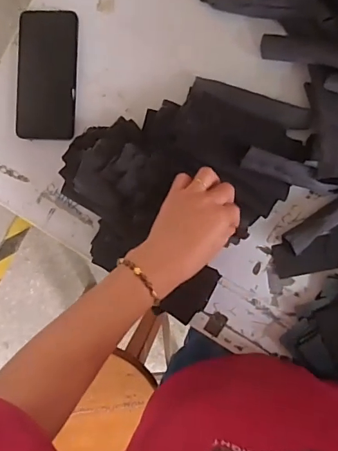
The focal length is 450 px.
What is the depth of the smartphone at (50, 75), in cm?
58.3
